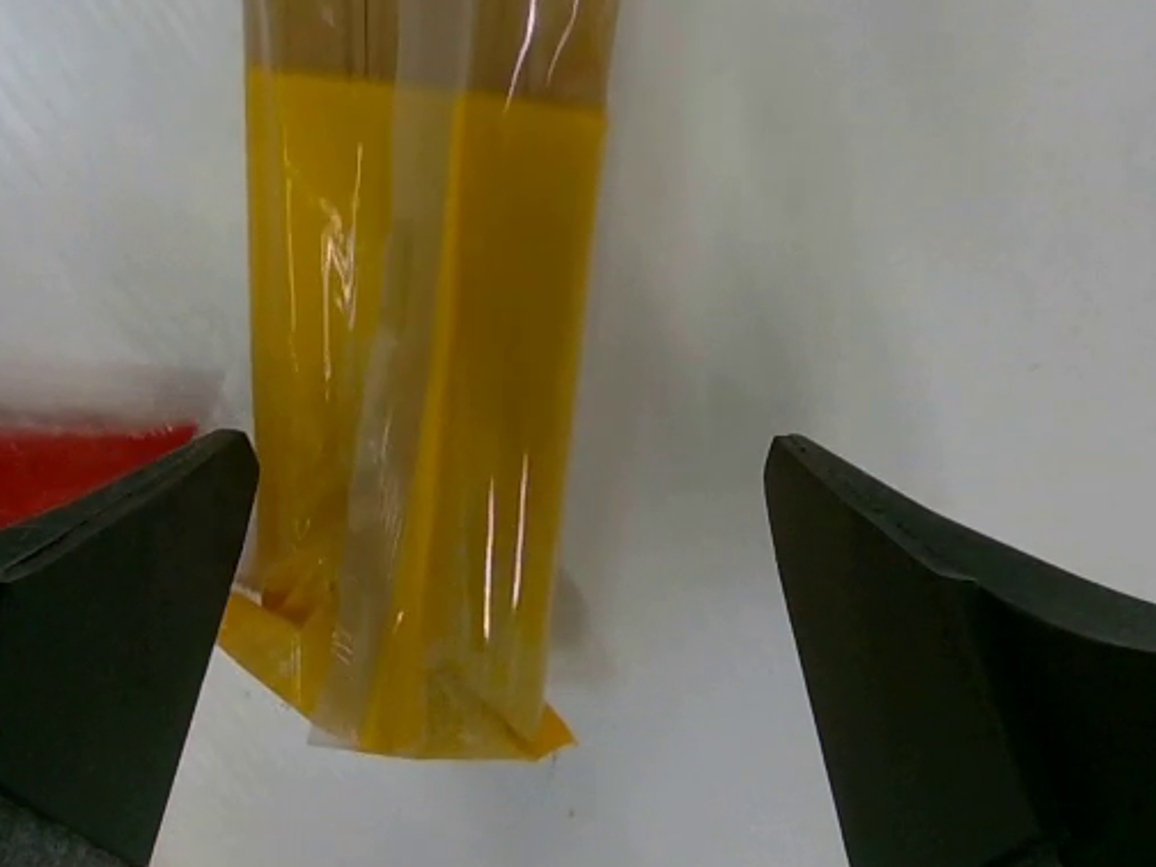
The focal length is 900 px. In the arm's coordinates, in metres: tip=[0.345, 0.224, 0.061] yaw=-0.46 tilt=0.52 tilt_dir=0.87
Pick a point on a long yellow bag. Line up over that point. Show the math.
Long yellow bag: pixel (407, 368)
Going straight down, the gripper lands at: (499, 419)
Error right in the picture ≈ -0.016 m
Error up in the picture ≈ 0.011 m
Picture right, in the arm's axes = (cos(yaw), sin(yaw)) = (cos(-0.46), sin(-0.46)) = (0.896, -0.444)
Picture up, in the arm's axes = (-sin(yaw), cos(yaw)) = (0.444, 0.896)
Move = error right × picture right + error up × picture up = -0.016 × (0.896, -0.444) + 0.011 × (0.444, 0.896) = (-0.009, 0.017) m
New position = tip + move = (0.345, 0.224) + (-0.009, 0.017) = (0.336, 0.241) m
Distance to move = √((-0.009)² + 0.017²) = 0.019 m
Lined up to begin with (within 0.02 m)? 0.019 < 0.02, so yes
